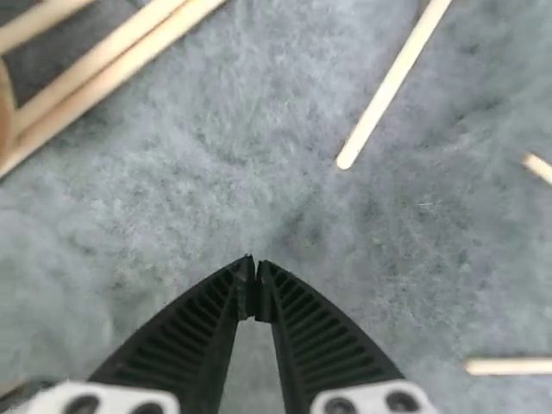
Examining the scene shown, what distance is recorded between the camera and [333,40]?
5.02 inches

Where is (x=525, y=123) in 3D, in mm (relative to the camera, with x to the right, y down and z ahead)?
(88, -31, 143)

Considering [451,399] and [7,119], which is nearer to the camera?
[7,119]

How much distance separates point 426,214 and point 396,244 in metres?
0.02

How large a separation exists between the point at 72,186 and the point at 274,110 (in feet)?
0.23

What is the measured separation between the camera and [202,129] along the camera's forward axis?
0.425ft

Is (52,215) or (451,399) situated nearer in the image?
(52,215)

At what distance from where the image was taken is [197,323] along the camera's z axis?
97 mm

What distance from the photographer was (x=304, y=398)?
0.256 ft

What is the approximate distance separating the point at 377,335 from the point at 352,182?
0.219 feet

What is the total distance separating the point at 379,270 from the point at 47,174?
0.402 ft

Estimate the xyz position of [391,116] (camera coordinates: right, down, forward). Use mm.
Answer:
(37, -32, 137)

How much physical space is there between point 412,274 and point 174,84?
113mm

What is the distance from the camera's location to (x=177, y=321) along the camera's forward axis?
9.6 cm

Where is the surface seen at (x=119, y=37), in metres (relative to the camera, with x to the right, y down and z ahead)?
(-0.049, -0.050, 0.115)

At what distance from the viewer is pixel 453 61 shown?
0.440 feet

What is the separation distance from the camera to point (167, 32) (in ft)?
0.39

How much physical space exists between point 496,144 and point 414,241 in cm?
4.6

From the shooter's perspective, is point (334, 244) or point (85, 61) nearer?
point (85, 61)

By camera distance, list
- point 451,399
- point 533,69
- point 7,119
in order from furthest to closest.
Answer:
point 451,399 → point 533,69 → point 7,119

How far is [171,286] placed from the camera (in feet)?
0.47

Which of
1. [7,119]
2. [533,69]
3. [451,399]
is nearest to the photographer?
[7,119]

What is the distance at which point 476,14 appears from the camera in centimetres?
13.1
